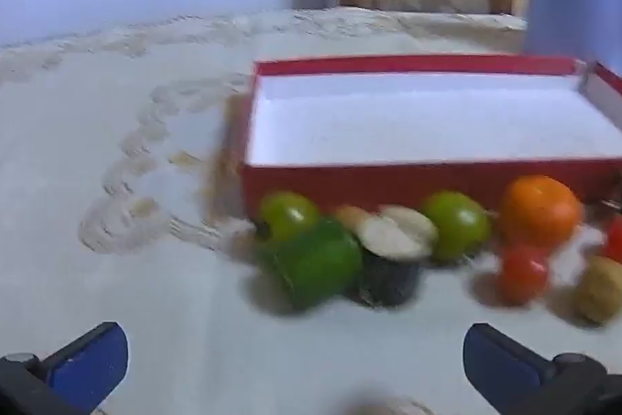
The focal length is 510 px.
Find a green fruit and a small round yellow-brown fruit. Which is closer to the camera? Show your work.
Green fruit: pixel (460, 222), depth ≈ 24.9 cm
Small round yellow-brown fruit: pixel (601, 294), depth ≈ 19.9 cm
Comparison: 19.9 < 24.9
Closer: small round yellow-brown fruit
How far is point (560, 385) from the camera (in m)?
0.079
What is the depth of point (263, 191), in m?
0.288
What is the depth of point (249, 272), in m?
0.265
